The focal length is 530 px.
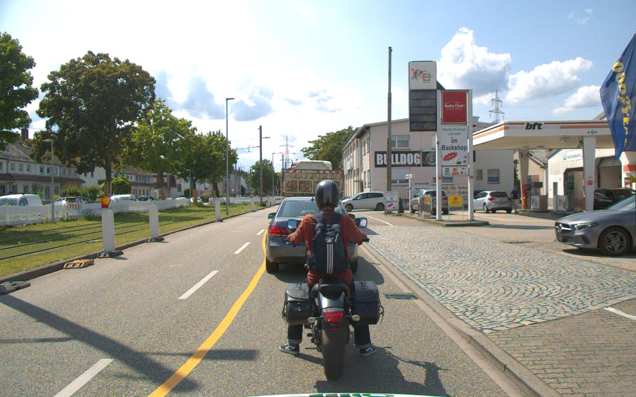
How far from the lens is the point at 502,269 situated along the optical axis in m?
10.2

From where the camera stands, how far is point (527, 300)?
24.4 ft

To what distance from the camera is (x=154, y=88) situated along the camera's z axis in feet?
135

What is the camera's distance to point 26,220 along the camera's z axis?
2812 cm

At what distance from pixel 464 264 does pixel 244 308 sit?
5.43m

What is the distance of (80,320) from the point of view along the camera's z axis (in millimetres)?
6654

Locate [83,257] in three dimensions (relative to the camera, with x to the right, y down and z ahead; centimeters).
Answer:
(-588, 146, 1310)

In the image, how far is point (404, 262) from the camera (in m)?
11.9

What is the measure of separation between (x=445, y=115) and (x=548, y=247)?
1293 cm

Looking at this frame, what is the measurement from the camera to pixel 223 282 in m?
9.35

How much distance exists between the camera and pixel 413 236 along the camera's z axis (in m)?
18.2

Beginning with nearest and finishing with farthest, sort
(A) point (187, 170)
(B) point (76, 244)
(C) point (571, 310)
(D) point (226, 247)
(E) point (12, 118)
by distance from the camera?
(C) point (571, 310), (D) point (226, 247), (B) point (76, 244), (E) point (12, 118), (A) point (187, 170)

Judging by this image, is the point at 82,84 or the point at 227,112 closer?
the point at 82,84

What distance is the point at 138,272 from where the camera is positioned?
36.2 feet

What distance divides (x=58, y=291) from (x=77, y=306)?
181 cm

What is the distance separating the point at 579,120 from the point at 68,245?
25.3 m

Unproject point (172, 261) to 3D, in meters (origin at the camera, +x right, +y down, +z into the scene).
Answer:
(-3.55, 1.49, 12.63)

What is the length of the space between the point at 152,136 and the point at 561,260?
49.8 m

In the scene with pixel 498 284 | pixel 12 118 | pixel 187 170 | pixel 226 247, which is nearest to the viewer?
pixel 498 284

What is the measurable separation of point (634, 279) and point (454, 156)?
17273 mm

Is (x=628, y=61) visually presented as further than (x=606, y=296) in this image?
Yes

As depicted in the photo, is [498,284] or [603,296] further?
[498,284]

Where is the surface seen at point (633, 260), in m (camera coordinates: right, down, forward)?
(6.41, 1.28, 11.05)
